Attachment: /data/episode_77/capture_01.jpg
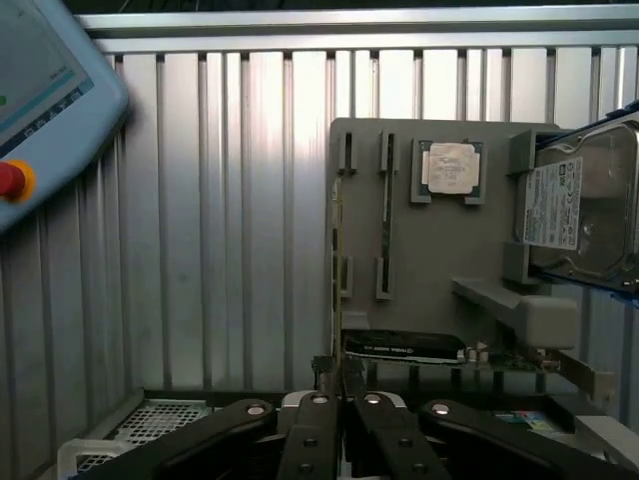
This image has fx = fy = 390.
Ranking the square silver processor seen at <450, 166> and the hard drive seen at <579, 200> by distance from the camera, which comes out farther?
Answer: The square silver processor
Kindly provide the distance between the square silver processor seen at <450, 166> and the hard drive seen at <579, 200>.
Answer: Approximately 108mm
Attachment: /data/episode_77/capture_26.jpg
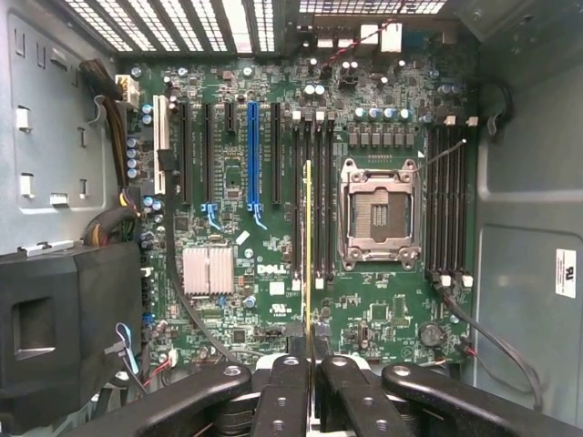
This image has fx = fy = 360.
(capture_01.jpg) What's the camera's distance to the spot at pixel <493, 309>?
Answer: Approximately 270mm
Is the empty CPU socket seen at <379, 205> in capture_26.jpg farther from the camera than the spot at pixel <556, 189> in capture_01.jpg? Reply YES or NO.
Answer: YES
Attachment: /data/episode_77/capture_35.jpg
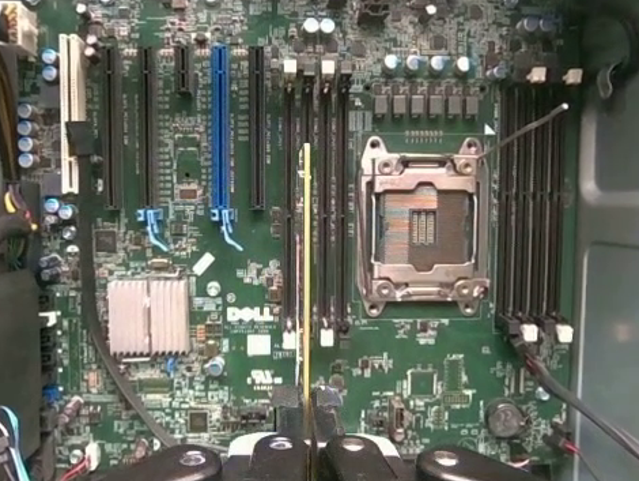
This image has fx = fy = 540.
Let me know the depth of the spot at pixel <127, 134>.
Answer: Approximately 296mm
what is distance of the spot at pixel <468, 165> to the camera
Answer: Approximately 312mm
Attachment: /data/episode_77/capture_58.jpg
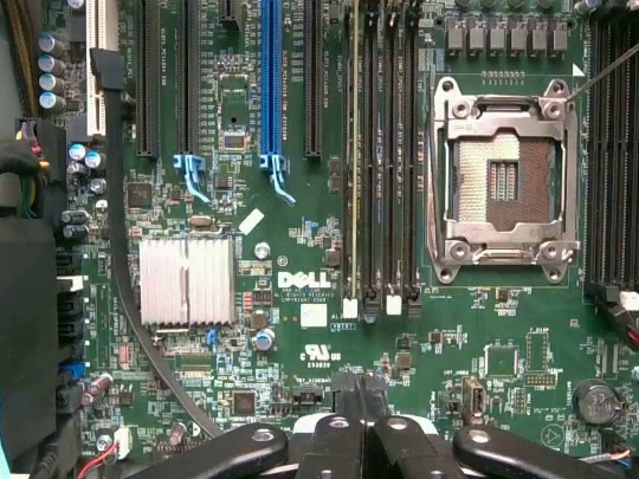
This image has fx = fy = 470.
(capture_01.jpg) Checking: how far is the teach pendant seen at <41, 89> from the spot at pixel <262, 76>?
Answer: Approximately 191mm
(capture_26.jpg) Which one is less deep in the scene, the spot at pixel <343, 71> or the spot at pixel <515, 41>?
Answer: The spot at pixel <515, 41>
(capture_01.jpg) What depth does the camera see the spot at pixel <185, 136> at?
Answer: Approximately 367mm
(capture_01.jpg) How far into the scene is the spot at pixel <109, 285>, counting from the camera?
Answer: Approximately 375mm
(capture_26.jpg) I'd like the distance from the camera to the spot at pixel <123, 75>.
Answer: Approximately 321mm
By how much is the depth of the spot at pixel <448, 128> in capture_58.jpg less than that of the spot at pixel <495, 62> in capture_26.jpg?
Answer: 77mm
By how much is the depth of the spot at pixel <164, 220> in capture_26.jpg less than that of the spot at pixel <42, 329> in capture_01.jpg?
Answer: 50mm
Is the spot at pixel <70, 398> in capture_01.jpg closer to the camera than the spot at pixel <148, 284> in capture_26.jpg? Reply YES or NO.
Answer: NO
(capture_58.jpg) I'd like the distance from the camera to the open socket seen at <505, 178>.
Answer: Approximately 232mm
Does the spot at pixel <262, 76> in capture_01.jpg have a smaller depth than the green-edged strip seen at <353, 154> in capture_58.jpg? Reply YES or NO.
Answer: NO
